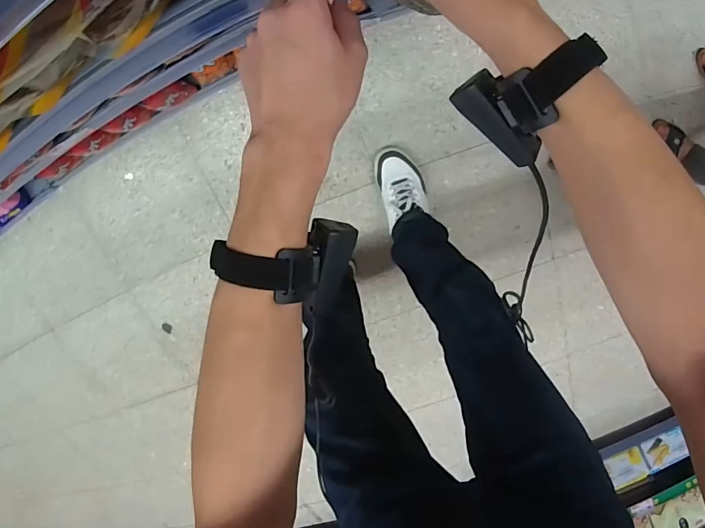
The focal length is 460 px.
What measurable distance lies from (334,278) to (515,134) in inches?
6.52

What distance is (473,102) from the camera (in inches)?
11.57

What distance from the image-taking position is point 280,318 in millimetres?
289

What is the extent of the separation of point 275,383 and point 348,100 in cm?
19.3

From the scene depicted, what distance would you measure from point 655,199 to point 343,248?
213 mm

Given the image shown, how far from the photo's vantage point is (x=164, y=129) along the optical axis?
1.03 meters

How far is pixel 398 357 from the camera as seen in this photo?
4.480 ft

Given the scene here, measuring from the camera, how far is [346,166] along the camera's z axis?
108.3cm

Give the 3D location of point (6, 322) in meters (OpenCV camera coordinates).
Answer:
(-1.185, 0.169, 1.229)

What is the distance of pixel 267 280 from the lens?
0.29 m

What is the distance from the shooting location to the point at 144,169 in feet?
3.51

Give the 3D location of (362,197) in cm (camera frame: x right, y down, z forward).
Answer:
(2.4, -16.9, 116.3)

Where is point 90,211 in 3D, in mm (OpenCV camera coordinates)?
(-708, -154, 1093)

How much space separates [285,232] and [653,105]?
3.845ft

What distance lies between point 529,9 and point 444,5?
50 mm

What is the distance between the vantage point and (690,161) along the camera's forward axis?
94.9cm

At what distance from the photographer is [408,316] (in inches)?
51.55
